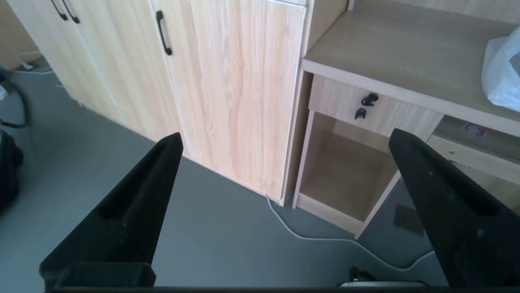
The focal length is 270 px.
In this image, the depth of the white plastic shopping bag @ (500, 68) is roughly 46.7 cm.
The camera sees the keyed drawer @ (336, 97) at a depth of 63.8 cm.
